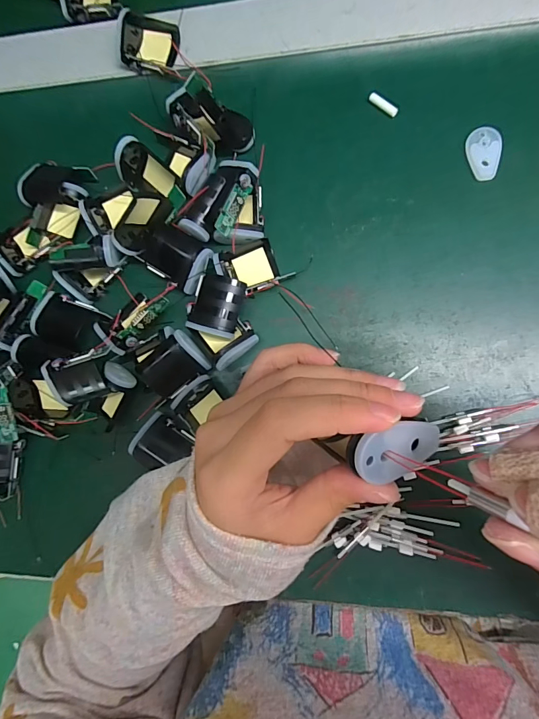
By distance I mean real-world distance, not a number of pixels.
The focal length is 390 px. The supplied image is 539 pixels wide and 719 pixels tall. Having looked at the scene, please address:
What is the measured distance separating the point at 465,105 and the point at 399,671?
1.204ft

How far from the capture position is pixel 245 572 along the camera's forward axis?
0.545ft

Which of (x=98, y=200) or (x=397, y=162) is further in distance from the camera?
(x=98, y=200)

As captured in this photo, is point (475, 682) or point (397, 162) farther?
point (397, 162)

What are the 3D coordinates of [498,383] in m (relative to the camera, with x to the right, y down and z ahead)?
(0.152, 0.016, 0.257)

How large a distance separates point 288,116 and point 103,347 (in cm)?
21.6

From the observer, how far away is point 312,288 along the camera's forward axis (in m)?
0.280

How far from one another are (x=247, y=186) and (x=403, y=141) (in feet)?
0.381

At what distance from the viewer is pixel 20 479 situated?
30.8 centimetres

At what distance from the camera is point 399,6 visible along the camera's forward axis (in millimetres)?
276

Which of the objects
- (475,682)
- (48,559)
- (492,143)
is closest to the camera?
(475,682)

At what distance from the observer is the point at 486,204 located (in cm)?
26.4

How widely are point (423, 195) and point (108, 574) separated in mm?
319

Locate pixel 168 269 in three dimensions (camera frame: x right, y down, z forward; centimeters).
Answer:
(-7.4, -6.6, 28.6)

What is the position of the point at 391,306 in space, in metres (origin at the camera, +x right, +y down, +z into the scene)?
(0.085, -0.037, 0.270)

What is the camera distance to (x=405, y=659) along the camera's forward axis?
0.237 meters

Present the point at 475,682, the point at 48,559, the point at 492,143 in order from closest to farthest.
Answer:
the point at 475,682, the point at 492,143, the point at 48,559

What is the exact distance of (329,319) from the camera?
0.906 feet

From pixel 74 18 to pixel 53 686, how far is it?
0.490 meters

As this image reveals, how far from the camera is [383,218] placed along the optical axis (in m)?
0.276

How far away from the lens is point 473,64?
0.872ft

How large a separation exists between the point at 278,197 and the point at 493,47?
0.177 meters

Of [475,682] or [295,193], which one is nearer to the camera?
[475,682]
